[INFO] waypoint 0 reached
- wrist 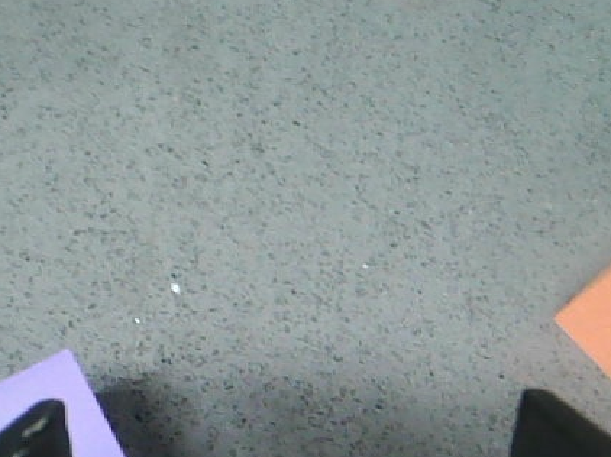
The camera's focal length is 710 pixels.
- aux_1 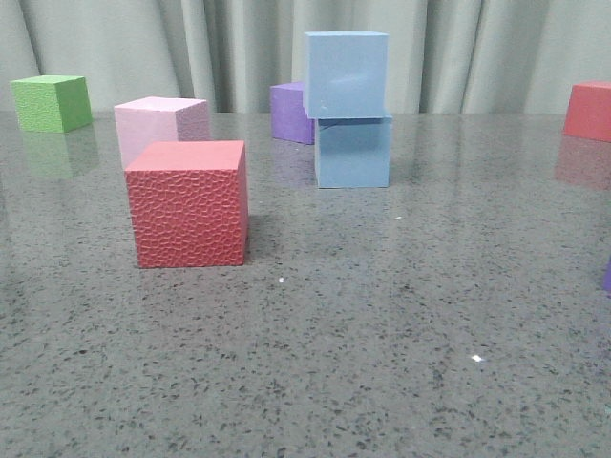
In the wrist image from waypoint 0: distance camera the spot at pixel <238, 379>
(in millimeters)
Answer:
286 millimetres
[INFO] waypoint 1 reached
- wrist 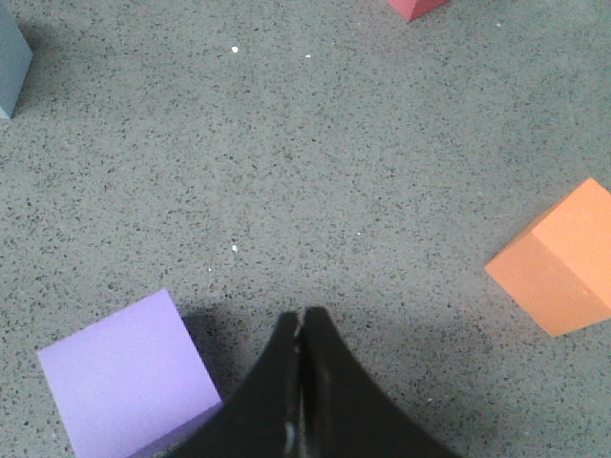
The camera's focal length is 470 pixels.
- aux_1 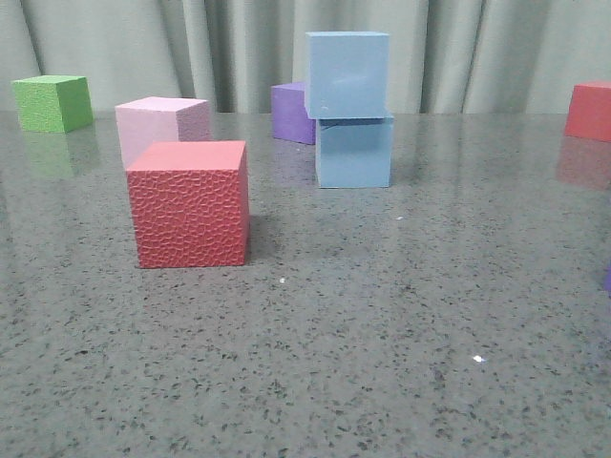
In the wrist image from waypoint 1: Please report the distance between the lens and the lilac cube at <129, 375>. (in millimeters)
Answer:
210 millimetres
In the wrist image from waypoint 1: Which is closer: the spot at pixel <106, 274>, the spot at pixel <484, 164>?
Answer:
The spot at pixel <106, 274>
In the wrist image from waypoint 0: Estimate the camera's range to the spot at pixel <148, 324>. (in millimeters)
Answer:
291 millimetres
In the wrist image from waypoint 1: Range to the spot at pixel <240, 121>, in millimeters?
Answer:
345 millimetres
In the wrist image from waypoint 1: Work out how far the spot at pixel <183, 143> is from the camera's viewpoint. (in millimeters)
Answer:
332 millimetres
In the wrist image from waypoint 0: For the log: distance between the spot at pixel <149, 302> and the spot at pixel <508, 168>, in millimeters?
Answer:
184 millimetres
